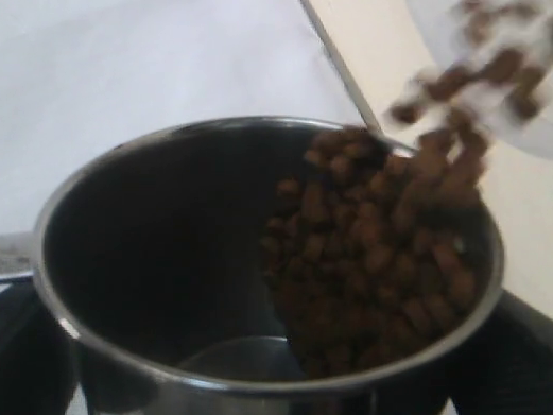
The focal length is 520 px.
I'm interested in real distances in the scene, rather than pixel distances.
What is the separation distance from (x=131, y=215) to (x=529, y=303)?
430 millimetres

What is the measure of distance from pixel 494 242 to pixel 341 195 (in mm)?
40

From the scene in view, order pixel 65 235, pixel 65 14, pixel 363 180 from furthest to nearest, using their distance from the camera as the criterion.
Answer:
pixel 65 14, pixel 363 180, pixel 65 235

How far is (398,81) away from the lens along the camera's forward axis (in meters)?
0.46

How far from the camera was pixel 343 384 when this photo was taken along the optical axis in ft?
0.23

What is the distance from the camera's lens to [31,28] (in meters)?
0.46

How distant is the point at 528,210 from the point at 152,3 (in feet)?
1.22

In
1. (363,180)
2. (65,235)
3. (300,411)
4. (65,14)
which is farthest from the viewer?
(65,14)

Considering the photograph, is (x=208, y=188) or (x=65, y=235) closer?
(x=65, y=235)

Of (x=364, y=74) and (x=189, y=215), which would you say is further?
(x=364, y=74)

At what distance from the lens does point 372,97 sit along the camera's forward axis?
0.51 meters

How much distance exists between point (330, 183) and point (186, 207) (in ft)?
0.12

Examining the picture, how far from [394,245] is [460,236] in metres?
0.01

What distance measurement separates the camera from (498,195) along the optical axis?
420 millimetres

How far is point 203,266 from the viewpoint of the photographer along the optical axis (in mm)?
144

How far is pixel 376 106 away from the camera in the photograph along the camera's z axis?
1.678 feet

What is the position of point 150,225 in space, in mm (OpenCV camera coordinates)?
(-32, 4, 131)

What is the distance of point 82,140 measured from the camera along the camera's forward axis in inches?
18.64

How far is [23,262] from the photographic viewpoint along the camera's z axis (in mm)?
104

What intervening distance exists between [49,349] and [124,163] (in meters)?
0.04

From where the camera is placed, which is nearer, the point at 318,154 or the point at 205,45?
the point at 318,154

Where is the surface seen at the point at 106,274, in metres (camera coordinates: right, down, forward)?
(-0.039, 0.015, 0.121)

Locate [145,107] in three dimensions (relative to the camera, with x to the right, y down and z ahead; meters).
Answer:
(-0.122, -0.093, 0.485)
